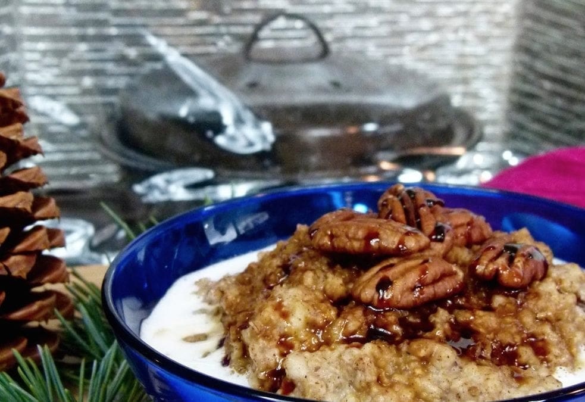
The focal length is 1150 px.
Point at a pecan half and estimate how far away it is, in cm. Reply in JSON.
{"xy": [365, 234], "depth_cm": 30.3}
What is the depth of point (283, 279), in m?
0.31
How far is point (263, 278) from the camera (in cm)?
31.2
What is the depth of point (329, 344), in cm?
28.5
